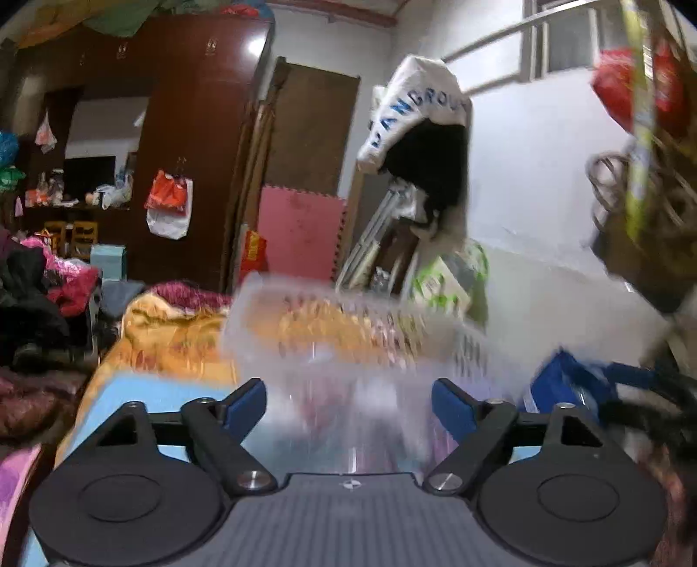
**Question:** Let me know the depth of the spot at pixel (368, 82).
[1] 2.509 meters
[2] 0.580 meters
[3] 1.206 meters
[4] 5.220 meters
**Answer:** 1

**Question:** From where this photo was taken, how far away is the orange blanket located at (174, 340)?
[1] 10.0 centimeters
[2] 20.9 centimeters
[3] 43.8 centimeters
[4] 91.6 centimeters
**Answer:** 4

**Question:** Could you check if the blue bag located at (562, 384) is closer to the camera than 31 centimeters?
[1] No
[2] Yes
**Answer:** 1

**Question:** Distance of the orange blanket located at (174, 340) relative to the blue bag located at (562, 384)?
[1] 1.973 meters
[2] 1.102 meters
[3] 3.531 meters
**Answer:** 2

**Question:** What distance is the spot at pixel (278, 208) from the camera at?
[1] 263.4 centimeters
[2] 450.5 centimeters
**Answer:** 1

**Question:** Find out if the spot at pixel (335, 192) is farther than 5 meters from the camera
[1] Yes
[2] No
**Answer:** 2

